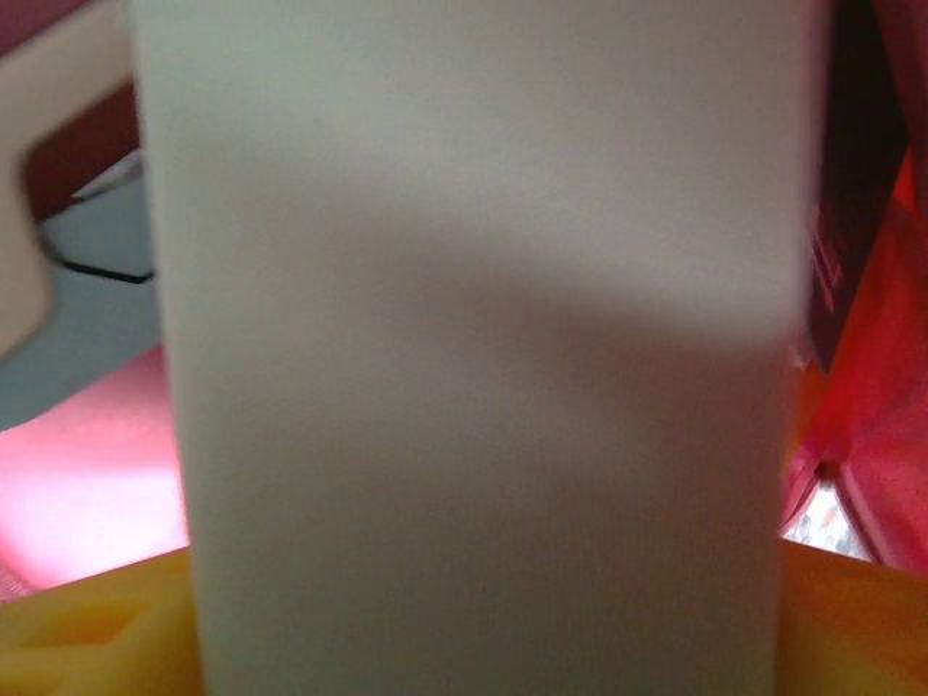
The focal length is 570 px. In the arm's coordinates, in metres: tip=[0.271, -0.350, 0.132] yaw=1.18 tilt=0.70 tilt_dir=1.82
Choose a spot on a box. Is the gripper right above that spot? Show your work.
Box: pixel (479, 363)
Spot straight below the gripper: (479, 555)
Error right in the image ≈ -0.020 m
Error up in the image ≈ 0.035 m
Image right, in the arm's axes = (cos(yaw), sin(yaw)) = (cos(1.18), sin(1.18)) = (0.381, 0.925)
Image up, in the arm's axes = (-sin(yaw), cos(yaw)) = (-0.925, 0.381)
Move = error right * image right + error up * image up = -0.020 * (0.381, 0.925) + 0.035 * (-0.925, 0.381) = (-0.040, -0.005) m
New position = tip + move = (0.271, -0.350) + (-0.040, -0.005) = (0.231, -0.355) m
Length of the move = sqrt((-0.040)^2 + (-0.005)^2) = 0.040 m
Lined up (within 0.02 m)? 0.040 >= 0.02, so no
